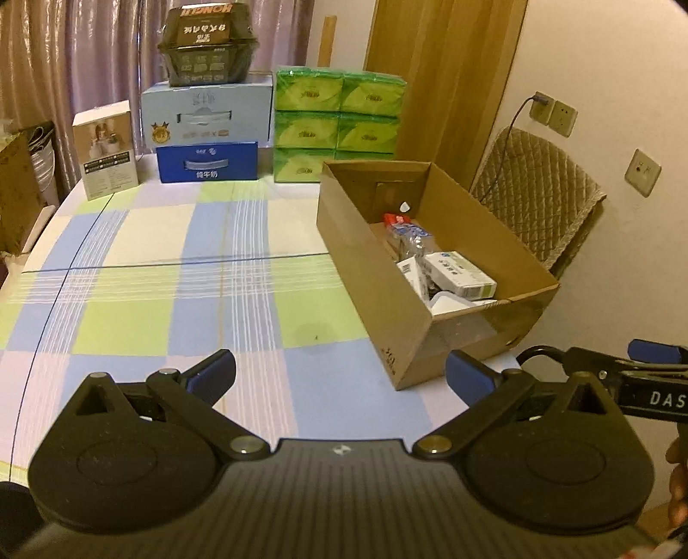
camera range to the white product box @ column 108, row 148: 498 millimetres.
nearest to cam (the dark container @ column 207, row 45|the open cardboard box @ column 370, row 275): The open cardboard box.
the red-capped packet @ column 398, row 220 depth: 579 millimetres.
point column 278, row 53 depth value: 1251 millimetres.
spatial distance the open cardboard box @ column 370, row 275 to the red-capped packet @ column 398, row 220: 240 millimetres.
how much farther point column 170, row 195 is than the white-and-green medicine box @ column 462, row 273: 139 millimetres.
